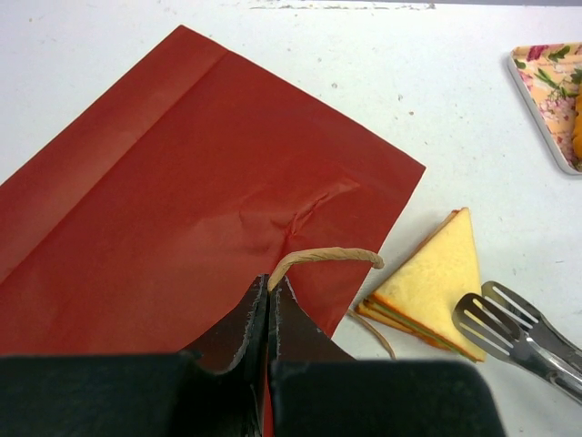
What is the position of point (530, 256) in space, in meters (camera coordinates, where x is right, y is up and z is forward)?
(0.275, -0.041, 0.412)

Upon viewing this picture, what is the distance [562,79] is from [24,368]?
2.231 ft

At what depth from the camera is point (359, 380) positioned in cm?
3.9

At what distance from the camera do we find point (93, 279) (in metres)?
0.224

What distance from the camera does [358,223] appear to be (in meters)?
0.219

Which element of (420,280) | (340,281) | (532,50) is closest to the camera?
(340,281)

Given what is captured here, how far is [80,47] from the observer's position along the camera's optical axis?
0.440 meters

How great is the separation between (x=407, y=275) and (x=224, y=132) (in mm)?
210

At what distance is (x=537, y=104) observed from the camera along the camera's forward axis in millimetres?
496

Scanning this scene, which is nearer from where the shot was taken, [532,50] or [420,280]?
[420,280]

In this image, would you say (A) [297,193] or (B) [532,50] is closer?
(A) [297,193]

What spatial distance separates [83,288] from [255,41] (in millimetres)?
393

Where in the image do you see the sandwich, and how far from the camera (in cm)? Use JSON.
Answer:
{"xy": [436, 278], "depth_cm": 33.6}

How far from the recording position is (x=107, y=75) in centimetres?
43.0

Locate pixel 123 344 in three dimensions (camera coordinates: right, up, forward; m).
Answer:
(-0.104, -0.074, 0.211)

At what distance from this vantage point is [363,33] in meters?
0.509

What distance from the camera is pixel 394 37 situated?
51.4cm

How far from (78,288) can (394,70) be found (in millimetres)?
459
